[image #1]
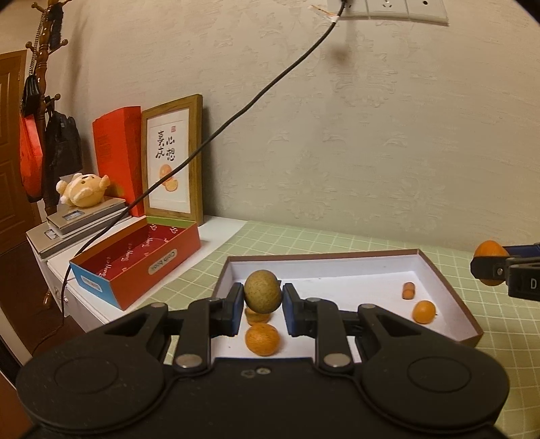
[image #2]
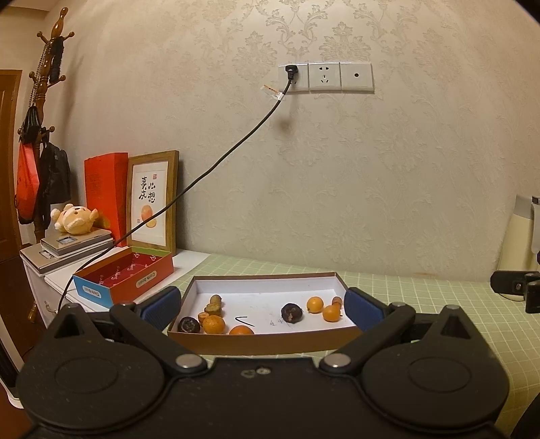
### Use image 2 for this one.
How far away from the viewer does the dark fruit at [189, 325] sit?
401 millimeters

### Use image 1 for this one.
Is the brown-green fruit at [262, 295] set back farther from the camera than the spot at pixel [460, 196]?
no

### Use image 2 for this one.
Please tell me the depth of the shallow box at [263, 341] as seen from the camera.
352 millimeters

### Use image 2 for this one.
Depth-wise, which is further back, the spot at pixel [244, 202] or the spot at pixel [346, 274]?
the spot at pixel [244, 202]

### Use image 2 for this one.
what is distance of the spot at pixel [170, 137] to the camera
792 millimeters

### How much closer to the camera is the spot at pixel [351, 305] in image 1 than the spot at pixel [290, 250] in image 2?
397 millimeters

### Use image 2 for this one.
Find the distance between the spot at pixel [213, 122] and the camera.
722 millimeters

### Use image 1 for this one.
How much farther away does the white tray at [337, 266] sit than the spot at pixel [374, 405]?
351 millimeters

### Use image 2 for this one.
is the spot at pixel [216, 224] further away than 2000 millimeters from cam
no

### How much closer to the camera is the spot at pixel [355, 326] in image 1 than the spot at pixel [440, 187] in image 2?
441 millimeters

